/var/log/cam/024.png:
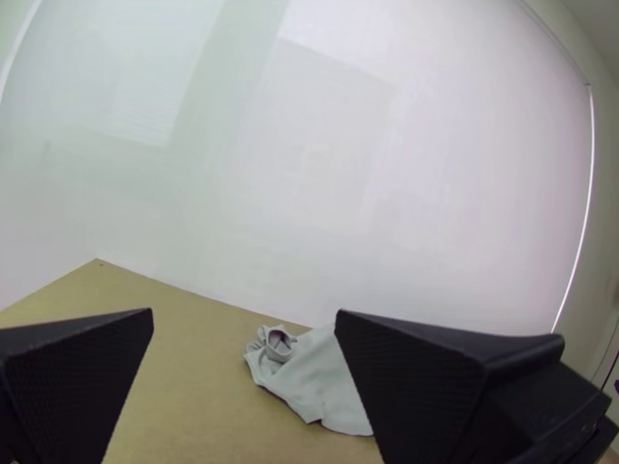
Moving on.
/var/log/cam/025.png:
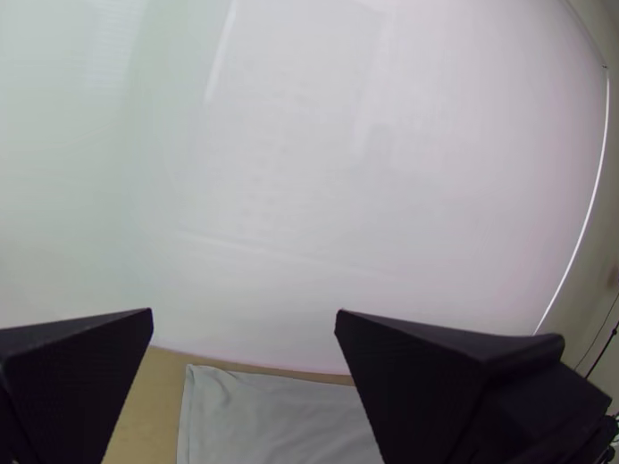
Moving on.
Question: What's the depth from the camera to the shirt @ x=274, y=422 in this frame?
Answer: The camera is 44.7 cm from the shirt @ x=274, y=422.

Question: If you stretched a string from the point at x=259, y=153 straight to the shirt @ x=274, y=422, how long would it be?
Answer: roughly 43.7 cm

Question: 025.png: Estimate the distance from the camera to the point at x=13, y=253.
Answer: 36.4 cm, roughly.

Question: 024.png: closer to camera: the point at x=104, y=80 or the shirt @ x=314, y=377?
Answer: That's the shirt @ x=314, y=377.

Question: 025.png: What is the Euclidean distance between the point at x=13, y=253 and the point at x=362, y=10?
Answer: About 73.8 cm apart.

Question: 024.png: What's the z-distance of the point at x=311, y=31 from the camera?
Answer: Depth: 52.9 cm.

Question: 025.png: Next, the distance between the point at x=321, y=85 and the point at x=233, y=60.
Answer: Roughly 13.3 cm.

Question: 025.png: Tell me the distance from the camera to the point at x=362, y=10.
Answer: The depth is 39.3 cm.

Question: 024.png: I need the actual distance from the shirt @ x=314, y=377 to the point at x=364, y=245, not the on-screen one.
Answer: It comes to 30.7 cm.

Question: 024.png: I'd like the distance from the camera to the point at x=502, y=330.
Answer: 75.8 cm, roughly.

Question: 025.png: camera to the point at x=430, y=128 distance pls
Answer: Close to 49.8 cm.

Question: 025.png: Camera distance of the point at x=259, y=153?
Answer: It's roughly 44.1 cm from the lens.

